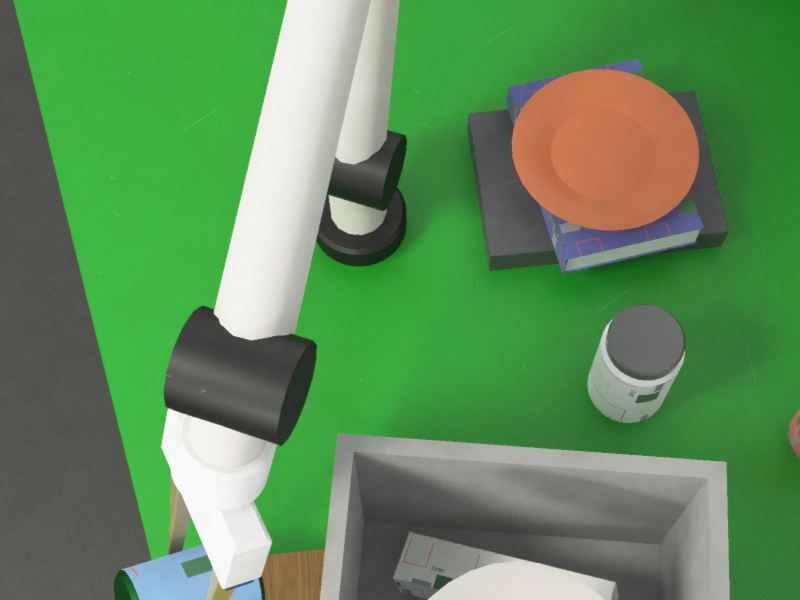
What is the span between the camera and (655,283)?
1.283 metres

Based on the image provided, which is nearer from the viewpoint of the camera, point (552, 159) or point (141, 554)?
point (552, 159)

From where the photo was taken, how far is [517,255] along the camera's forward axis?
4.146 feet

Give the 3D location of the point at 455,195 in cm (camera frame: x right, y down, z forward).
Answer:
(5.8, -10.9, 132.7)

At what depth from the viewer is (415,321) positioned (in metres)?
1.269

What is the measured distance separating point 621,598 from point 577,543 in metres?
0.062

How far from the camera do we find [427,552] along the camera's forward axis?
1123 mm

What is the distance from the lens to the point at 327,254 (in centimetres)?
129.3

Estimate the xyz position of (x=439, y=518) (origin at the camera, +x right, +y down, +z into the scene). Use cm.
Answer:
(3.6, 19.7, 114.9)

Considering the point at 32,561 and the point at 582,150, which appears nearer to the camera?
the point at 582,150

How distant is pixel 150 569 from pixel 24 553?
1.179 meters

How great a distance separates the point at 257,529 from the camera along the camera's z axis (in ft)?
3.003

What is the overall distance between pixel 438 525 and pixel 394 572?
0.058 m

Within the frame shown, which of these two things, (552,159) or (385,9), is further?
(552,159)

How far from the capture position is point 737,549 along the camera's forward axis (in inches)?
46.14

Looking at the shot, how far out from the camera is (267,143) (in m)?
0.848

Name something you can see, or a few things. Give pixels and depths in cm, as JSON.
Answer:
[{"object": "jar", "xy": [636, 363], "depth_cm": 111.3}]

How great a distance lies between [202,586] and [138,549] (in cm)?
113.3
